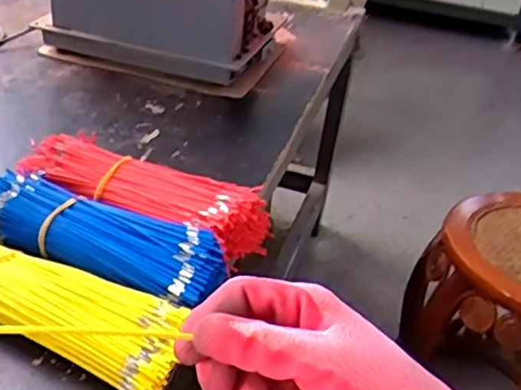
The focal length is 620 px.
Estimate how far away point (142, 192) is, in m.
0.63
